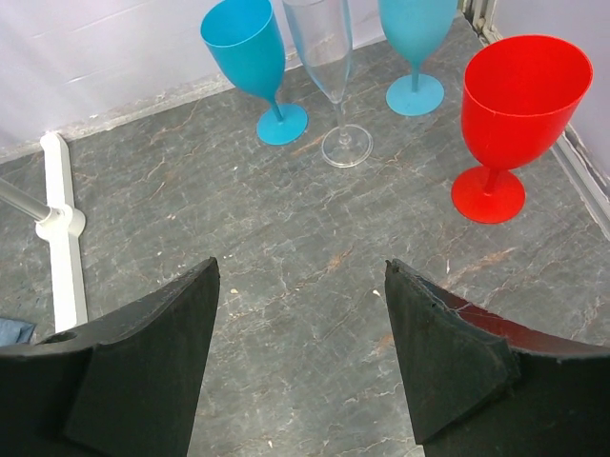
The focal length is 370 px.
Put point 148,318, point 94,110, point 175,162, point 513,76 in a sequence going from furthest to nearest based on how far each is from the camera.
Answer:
point 94,110, point 175,162, point 513,76, point 148,318

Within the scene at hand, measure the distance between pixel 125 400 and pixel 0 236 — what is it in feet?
2.117

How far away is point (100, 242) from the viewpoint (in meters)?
0.506

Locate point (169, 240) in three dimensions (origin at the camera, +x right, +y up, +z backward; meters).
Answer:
(-0.175, -0.014, -0.480)

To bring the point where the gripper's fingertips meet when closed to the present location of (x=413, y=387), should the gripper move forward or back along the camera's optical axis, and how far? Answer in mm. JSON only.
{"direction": "back", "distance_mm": 38}

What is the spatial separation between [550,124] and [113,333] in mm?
296

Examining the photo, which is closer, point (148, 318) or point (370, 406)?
point (148, 318)

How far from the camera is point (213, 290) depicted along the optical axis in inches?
5.49

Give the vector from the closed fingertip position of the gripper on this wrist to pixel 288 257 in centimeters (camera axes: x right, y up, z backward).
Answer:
(-1.7, -1.5, -28.0)

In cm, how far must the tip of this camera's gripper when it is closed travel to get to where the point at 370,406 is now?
25.0

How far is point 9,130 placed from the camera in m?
0.591

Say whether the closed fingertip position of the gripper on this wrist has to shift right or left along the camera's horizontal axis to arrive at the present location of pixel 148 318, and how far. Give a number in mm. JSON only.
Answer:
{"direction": "left", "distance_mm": 35}

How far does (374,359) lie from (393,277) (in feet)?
0.820

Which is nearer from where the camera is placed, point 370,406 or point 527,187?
point 370,406

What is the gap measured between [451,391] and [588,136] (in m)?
0.463

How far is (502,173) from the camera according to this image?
409mm

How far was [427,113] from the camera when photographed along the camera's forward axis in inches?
18.71

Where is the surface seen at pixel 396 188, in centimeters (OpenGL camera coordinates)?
(10.7, 4.9, -43.8)

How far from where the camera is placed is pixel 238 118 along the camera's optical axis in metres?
0.551

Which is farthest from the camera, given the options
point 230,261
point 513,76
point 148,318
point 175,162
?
point 175,162

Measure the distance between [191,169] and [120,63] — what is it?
18.4cm

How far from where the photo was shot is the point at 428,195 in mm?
424

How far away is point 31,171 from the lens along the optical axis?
60.8 cm

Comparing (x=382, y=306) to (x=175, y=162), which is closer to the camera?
(x=382, y=306)

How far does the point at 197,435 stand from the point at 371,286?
0.752 feet

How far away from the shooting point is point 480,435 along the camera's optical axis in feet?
0.244

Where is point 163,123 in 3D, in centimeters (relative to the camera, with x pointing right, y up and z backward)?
(-22.3, 16.8, -58.5)
